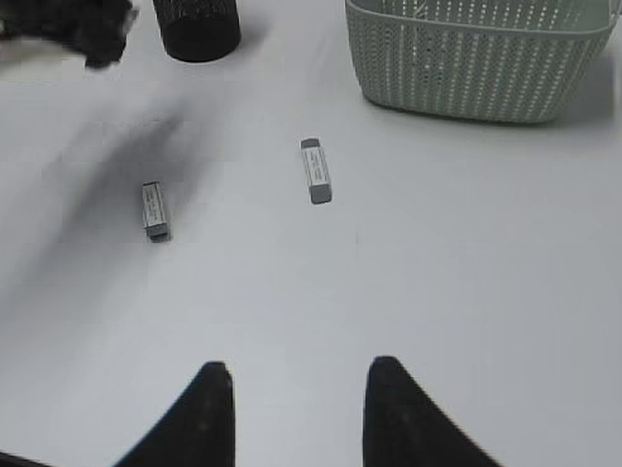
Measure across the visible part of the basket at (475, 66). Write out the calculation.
Actual size ~ 17.2 cm
Edges: (353, 61), (591, 61)
Size in the image = 591 - 353 = 238 px
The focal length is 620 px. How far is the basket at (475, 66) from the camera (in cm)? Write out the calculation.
Depth = focal length * actual size / size in the image = 620 * 17.2 / 238 = 44.8 cm
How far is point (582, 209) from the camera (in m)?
0.434
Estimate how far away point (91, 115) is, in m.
0.527
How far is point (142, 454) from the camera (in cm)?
8.5
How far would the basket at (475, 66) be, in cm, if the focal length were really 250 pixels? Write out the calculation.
Depth = focal length * actual size / size in the image = 250 * 17.2 / 238 = 18.1 cm
